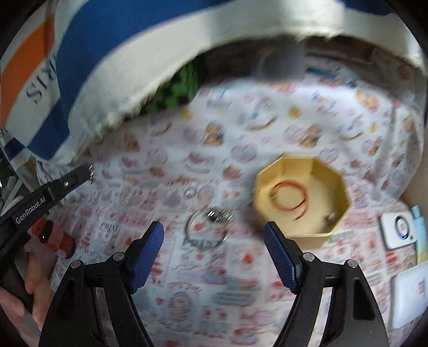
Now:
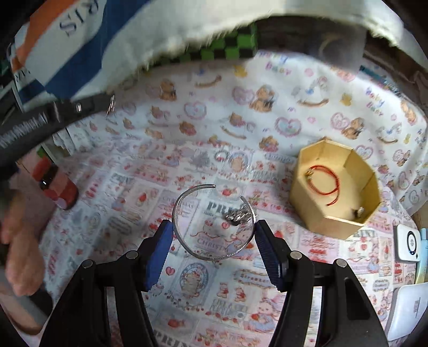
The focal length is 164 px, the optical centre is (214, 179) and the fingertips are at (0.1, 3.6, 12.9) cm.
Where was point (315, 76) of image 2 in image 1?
[256, 99]
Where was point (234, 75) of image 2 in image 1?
[181, 119]
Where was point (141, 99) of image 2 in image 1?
[111, 153]
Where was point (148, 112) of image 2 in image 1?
[120, 163]
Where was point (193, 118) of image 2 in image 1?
[158, 163]
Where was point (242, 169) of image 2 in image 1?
[210, 202]
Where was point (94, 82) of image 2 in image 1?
[68, 143]
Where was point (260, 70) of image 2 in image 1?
[202, 110]
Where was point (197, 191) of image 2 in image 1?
[173, 229]
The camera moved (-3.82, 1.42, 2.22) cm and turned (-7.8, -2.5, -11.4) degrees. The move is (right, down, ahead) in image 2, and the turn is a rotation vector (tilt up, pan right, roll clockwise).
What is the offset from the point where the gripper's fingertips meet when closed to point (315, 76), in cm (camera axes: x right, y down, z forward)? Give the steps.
Same point in image 1: (256, 99)
Lens distortion: too large to triangulate
Depth ≈ 12.9 cm
Right of the camera ≈ 11.2 cm
Down from the camera ≈ -11.5 cm
From the fingertips = (right, down, depth) - fingertips = (11.2, -11.5, 12.9) - (0.1, 3.6, 12.9) = (11.1, -15.1, 0.0) cm
Is that point where the fingertips would close? no
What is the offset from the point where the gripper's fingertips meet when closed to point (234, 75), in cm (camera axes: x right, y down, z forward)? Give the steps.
Same point in image 1: (181, 119)
Lens distortion: too large to triangulate
Depth ≈ 16.3 cm
Right of the camera ≈ 2.4 cm
Down from the camera ≈ -12.3 cm
From the fingertips = (right, down, depth) - fingertips = (2.4, -12.3, 16.3) - (0.1, 3.6, 12.9) = (2.3, -15.9, 3.4) cm
Is that point where the fingertips would close? no
